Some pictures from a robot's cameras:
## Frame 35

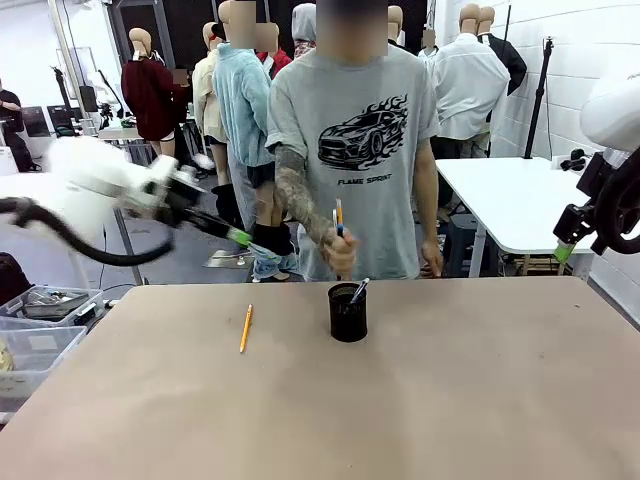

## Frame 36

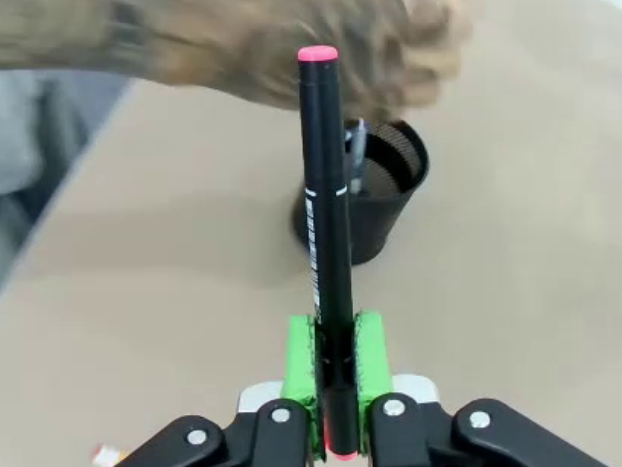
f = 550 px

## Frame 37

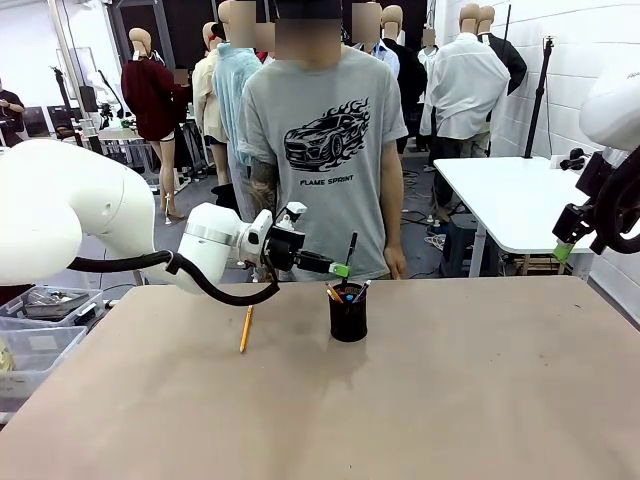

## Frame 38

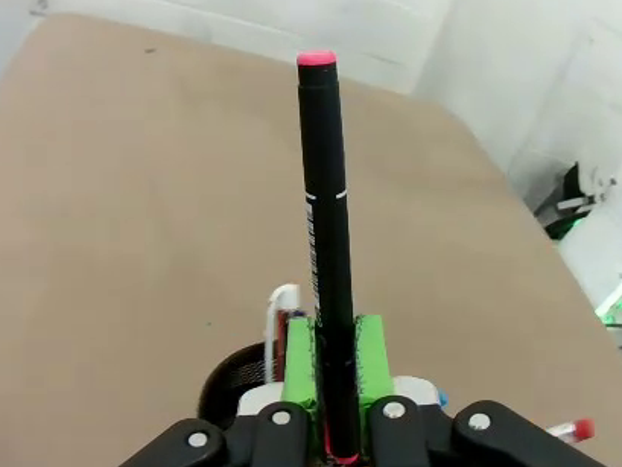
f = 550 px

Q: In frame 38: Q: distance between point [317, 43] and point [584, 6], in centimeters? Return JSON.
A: {"answer_cm": 94.0}
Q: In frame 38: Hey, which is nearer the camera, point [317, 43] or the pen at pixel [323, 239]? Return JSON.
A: {"answer": "pen at pixel [323, 239]"}
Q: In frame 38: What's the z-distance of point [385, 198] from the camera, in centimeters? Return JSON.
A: {"answer_cm": 52.0}
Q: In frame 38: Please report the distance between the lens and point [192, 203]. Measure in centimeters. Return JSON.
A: {"answer_cm": 41.6}
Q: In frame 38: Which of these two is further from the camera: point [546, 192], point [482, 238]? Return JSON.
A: {"answer": "point [546, 192]"}
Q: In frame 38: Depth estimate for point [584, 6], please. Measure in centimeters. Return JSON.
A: {"answer_cm": 161.8}
